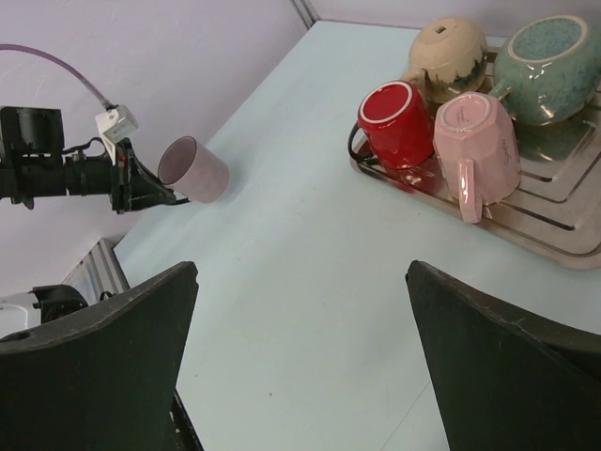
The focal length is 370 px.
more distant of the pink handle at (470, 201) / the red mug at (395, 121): The red mug
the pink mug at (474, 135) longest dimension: 12.5 cm
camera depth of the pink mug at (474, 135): 34.8 cm
